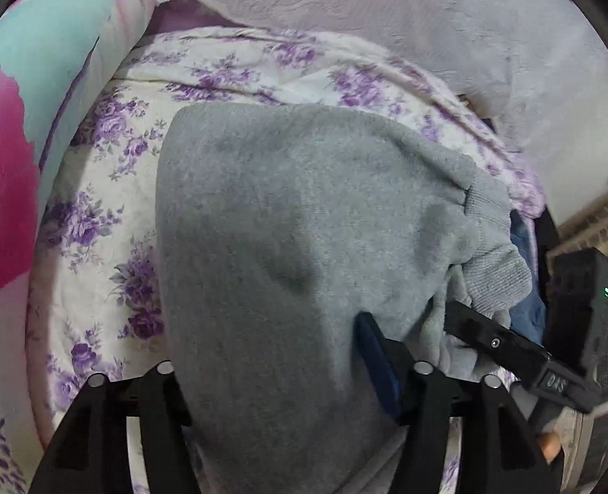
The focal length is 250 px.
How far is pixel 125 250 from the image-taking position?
13.2 cm

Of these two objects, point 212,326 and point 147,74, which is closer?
point 212,326

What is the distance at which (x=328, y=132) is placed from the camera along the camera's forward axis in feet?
0.398

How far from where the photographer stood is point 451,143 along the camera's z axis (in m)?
0.306

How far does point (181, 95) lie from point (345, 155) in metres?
0.175

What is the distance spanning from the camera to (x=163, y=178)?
0.093 m

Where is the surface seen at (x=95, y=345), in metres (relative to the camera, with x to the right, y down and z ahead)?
(-0.120, 0.056, 0.099)

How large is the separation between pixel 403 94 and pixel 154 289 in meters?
0.345

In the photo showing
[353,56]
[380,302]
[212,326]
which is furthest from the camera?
[353,56]

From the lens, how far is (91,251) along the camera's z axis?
119 mm

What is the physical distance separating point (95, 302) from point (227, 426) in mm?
111

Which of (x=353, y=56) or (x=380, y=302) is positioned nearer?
(x=380, y=302)

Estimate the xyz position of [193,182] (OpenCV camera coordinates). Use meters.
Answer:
(-0.046, -0.027, 0.096)

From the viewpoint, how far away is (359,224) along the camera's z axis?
0.392ft

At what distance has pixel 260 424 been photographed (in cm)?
7.2

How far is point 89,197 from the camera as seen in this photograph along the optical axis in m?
0.127

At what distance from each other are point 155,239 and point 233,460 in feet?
0.443

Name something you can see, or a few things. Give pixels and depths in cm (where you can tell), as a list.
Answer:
- bed [102,217]: 13.0 cm
- pillow [4,159]
- pants [295,241]
